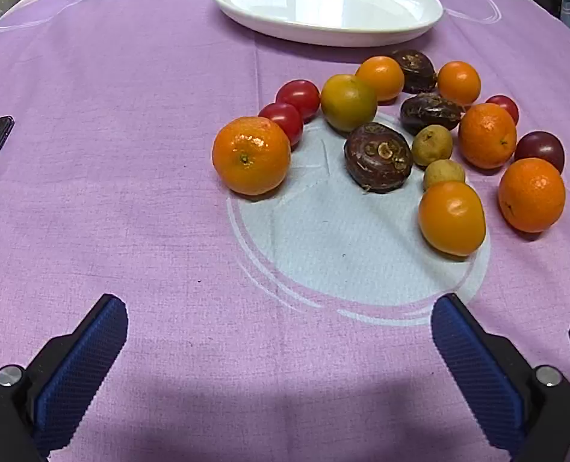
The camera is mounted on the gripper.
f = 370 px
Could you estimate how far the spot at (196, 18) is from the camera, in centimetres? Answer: 33.3 centimetres
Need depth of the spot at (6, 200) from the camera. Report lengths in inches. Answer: 7.8 inches
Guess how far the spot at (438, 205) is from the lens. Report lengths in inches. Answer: 6.9 inches
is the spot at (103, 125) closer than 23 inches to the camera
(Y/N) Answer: Y
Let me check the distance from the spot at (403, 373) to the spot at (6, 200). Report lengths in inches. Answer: 10.2 inches
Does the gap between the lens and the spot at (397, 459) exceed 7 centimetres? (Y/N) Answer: Y
